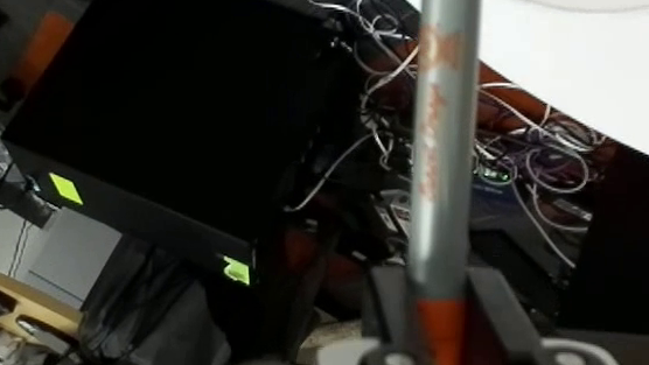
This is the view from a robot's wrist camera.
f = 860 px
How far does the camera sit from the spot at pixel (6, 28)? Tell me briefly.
Around 8.4 feet.
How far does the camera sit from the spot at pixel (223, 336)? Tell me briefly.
Around 7.0 feet.
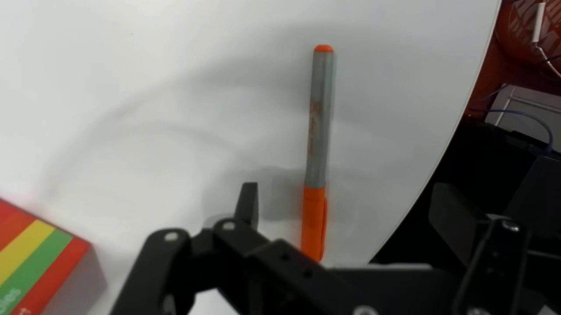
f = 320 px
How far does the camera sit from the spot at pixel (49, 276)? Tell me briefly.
Around 0.5 feet.
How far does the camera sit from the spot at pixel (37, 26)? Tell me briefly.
Around 0.5 feet.
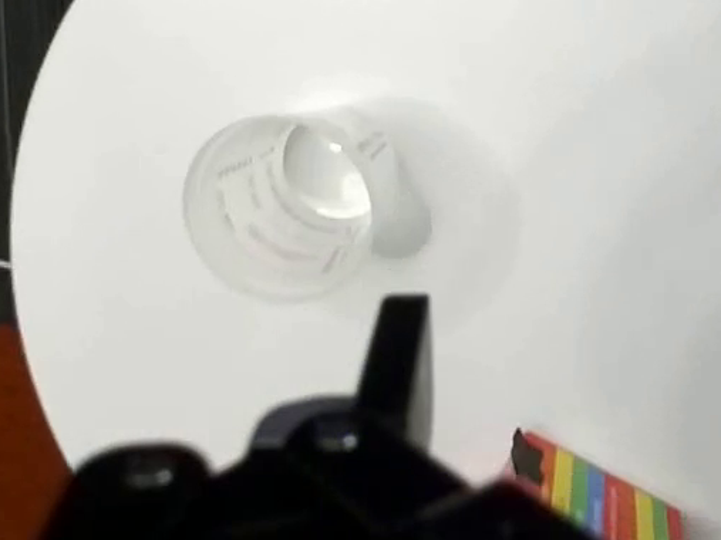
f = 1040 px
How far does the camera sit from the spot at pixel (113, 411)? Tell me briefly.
Around 2.3 feet.
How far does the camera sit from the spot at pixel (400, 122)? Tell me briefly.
Around 1.9 feet.
